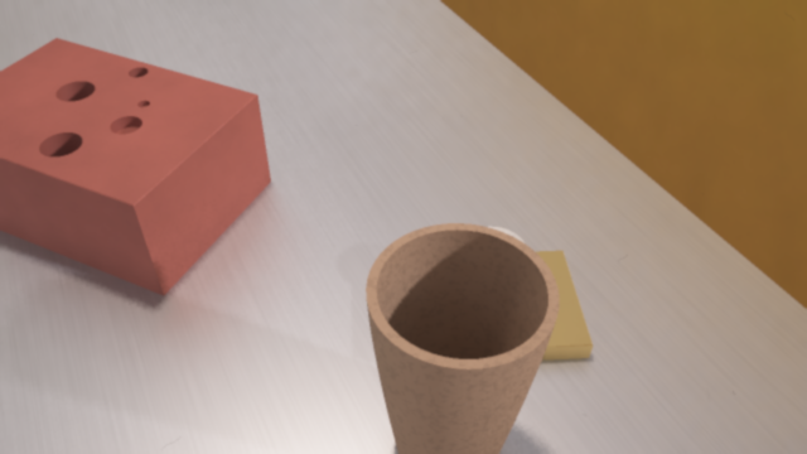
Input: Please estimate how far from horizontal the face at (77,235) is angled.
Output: about 90 degrees
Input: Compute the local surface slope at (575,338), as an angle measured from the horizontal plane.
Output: about 1 degree
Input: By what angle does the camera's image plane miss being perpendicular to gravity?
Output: about 47 degrees
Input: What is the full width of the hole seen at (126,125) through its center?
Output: about 17 millimetres
